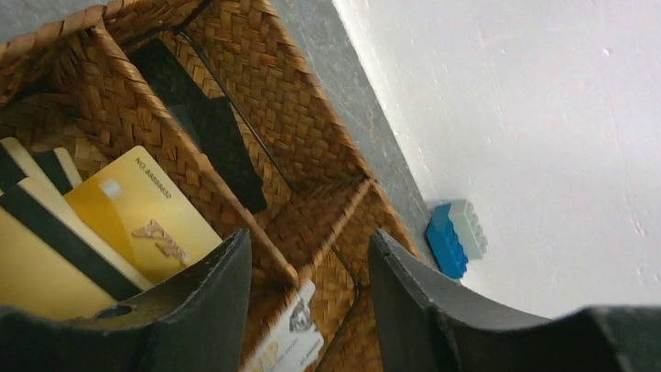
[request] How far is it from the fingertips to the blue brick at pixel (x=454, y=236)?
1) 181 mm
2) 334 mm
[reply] 2) 334 mm
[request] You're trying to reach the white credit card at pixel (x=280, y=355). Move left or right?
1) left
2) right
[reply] 1) left
